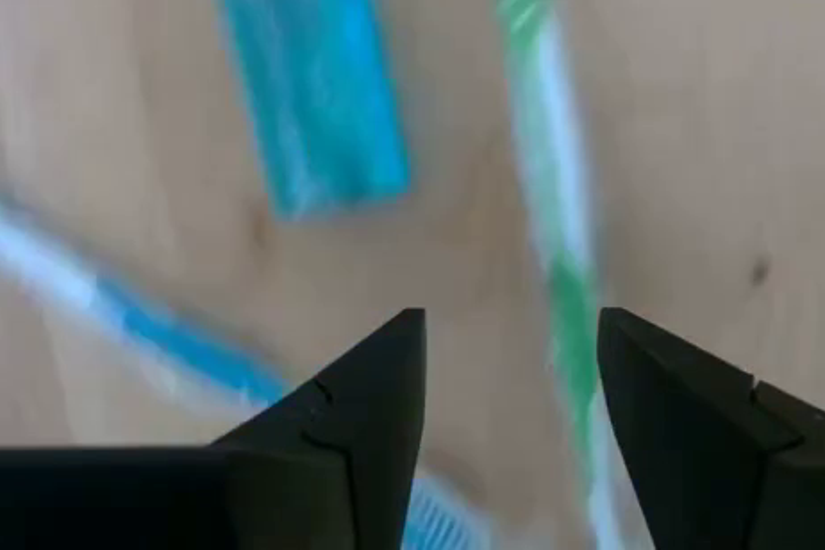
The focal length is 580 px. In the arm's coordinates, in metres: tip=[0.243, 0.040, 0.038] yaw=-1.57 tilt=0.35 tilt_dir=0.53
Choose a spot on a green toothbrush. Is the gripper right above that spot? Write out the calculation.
Green toothbrush: pixel (552, 229)
Where the gripper would land: (525, 292)
Offset right in the picture ≈ 0.007 m
Offset up in the picture ≈ 0.017 m
Picture right, in the arm's axes = (cos(yaw), sin(yaw)) = (cos(-1.57), sin(-1.57)) = (0.001, -1.000)
Picture up, in the arm's axes = (-sin(yaw), cos(yaw)) = (1.000, 0.001)
Move = offset right × picture right + offset up × picture up = 0.007 × (0.001, -1.000) + 0.017 × (1.000, 0.001) = (0.017, -0.007) m
New position = tip + move = (0.243, 0.040) + (0.017, -0.007) = (0.260, 0.033) m
Distance to move = √(0.017² + (-0.007)²) = 0.018 m
Lined up (within 0.02 m)? 0.018 < 0.02, so yes
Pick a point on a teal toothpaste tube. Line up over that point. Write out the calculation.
Teal toothpaste tube: pixel (313, 66)
Where the gripper would land: (525, 292)
Offset right in the picture ≈ -0.049 m
Offset up in the picture ≈ 0.056 m
Picture right, in the arm's axes = (cos(yaw), sin(yaw)) = (cos(-1.57), sin(-1.57)) = (0.001, -1.000)
Picture up, in the arm's axes = (-sin(yaw), cos(yaw)) = (1.000, 0.001)
Move = offset right × picture right + offset up × picture up = -0.049 × (0.001, -1.000) + 0.056 × (1.000, 0.001) = (0.056, 0.049) m
New position = tip + move = (0.243, 0.040) + (0.056, 0.049) = (0.299, 0.089) m
Distance to move = √(0.056² + 0.049²) = 0.074 m
Lined up before moving (within 0.02 m)? 0.074 ≥ 0.02, so no
